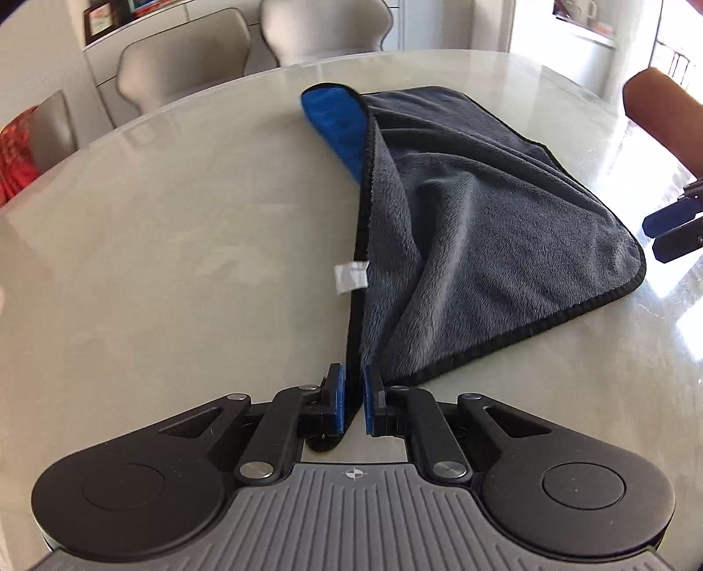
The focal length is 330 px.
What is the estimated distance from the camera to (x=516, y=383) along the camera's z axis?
16.1 cm

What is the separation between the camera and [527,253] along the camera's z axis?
20.4cm

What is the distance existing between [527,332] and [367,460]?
0.12 metres

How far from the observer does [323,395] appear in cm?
10.0

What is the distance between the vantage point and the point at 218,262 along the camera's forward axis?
0.719ft

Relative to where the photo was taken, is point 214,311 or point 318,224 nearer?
point 214,311

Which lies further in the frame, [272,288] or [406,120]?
[406,120]

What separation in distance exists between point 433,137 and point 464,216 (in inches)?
4.46

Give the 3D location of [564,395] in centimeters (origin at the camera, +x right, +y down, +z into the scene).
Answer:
(12.2, 5.6, 15.3)

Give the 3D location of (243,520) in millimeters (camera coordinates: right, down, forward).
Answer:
(-20, 40, 47)

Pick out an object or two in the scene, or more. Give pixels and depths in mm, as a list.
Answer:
- grey-and-blue microfibre towel [475,229]: 217 mm
- marble counter [176,246]: 233 mm

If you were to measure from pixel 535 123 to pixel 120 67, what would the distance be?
1149mm

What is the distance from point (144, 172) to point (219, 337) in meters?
0.27

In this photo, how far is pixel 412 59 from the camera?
475mm

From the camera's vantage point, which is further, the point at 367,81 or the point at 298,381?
the point at 367,81

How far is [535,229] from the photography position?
216 mm

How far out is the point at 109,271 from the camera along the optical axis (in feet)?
0.74

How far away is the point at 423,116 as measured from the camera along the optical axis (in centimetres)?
31.6
